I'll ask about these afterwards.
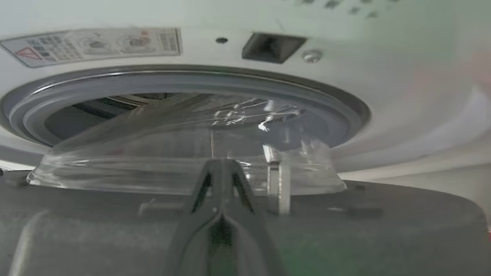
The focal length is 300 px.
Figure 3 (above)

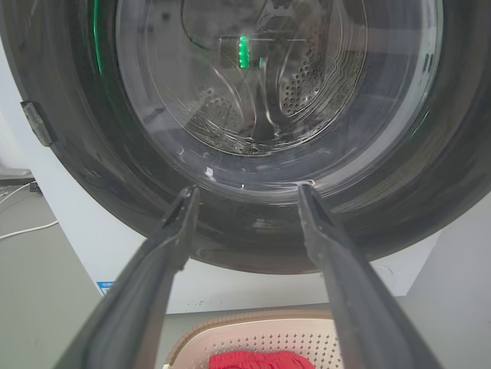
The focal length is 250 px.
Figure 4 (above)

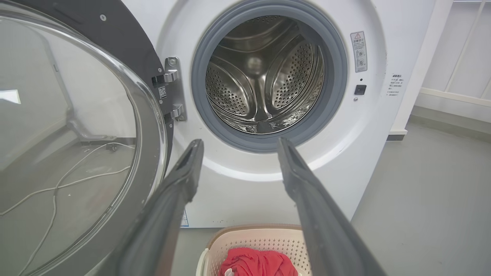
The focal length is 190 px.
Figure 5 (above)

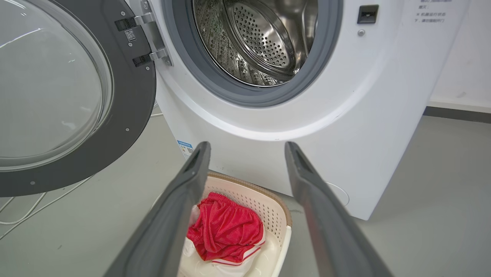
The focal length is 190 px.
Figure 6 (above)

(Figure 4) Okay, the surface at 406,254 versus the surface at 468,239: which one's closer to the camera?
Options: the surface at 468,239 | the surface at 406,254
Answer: the surface at 406,254
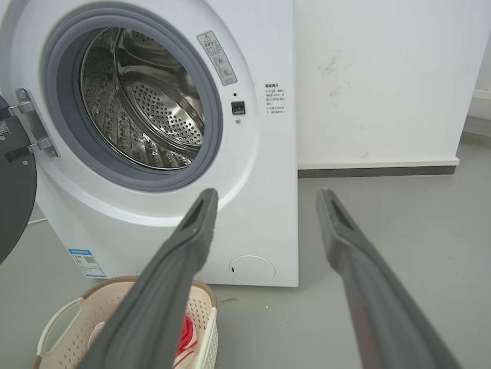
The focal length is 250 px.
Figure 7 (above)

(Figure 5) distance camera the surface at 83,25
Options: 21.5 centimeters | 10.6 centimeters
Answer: 21.5 centimeters
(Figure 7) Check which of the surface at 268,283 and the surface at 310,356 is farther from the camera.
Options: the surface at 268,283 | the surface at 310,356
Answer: the surface at 268,283
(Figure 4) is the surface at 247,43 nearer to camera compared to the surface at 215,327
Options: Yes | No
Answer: Yes
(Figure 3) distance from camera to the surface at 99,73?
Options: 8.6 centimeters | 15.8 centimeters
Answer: 15.8 centimeters
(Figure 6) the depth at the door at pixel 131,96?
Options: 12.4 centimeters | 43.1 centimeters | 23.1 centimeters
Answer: 43.1 centimeters
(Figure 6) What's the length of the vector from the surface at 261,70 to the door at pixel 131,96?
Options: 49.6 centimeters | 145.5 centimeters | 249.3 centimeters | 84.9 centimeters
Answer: 49.6 centimeters
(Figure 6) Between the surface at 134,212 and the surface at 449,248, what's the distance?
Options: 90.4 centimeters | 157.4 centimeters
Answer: 90.4 centimeters
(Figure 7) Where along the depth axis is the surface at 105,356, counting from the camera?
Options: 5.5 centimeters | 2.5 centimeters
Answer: 5.5 centimeters
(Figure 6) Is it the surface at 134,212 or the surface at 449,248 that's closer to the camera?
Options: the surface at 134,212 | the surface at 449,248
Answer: the surface at 449,248
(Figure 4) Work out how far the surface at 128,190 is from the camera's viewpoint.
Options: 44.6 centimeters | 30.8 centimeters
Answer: 30.8 centimeters
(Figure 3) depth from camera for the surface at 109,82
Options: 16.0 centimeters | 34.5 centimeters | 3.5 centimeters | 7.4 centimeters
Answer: 16.0 centimeters
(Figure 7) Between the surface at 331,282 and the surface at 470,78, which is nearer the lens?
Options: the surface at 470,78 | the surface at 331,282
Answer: the surface at 331,282
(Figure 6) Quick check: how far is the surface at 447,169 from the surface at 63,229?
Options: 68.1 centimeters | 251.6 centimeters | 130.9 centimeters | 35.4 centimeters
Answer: 130.9 centimeters
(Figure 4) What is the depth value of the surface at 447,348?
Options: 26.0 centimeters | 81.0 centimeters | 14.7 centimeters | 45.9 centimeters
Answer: 45.9 centimeters
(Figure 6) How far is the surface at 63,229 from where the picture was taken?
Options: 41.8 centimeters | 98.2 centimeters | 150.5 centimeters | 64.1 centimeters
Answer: 64.1 centimeters
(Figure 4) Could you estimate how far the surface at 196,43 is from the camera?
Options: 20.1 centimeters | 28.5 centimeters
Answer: 28.5 centimeters
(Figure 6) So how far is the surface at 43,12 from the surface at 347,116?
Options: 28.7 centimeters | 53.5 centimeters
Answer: 53.5 centimeters
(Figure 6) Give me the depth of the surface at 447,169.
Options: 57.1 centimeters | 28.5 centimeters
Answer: 57.1 centimeters
